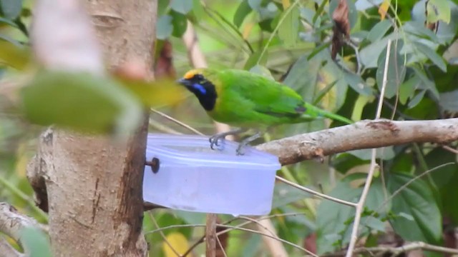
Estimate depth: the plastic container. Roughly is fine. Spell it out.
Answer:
Thirty-nine inches
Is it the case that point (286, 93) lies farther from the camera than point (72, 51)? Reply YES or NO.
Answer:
YES
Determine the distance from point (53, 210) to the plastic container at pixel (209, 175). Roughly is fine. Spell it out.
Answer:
Seven inches
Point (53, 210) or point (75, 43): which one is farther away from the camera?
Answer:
Point (53, 210)
